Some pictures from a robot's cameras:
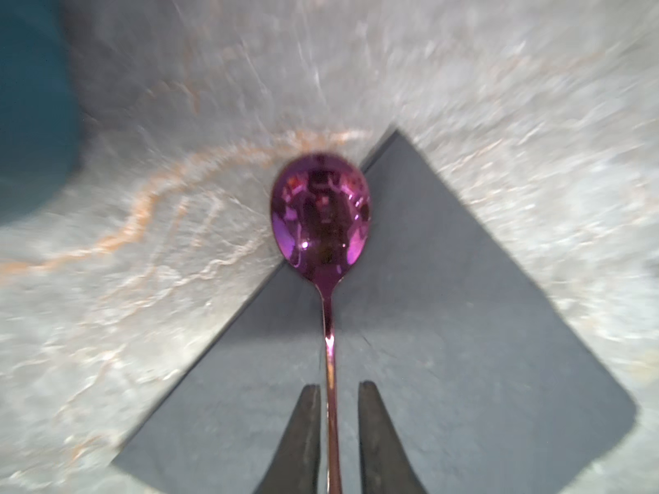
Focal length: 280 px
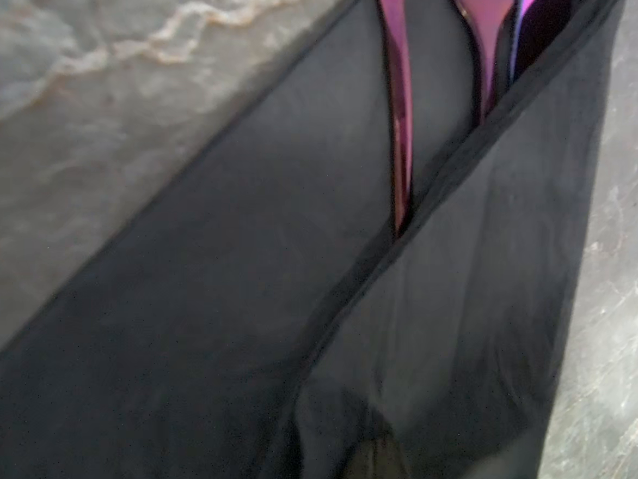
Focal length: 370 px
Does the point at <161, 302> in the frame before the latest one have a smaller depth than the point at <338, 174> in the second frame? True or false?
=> False.
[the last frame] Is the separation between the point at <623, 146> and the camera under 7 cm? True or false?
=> False.
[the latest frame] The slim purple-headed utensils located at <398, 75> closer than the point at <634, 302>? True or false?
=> True.
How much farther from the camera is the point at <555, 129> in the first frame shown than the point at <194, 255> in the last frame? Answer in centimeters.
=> 5.2 cm.
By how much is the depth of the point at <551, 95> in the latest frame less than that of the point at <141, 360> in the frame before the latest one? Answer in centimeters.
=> 3.8 cm.
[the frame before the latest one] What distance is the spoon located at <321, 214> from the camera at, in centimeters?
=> 9.9 cm.
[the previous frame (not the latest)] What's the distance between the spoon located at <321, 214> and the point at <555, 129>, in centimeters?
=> 11.0 cm.
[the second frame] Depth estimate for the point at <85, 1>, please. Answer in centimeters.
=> 5.7 cm.
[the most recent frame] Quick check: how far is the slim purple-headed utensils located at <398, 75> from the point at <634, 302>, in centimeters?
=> 15.5 cm.
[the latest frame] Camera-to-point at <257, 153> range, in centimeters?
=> 6.8 cm.
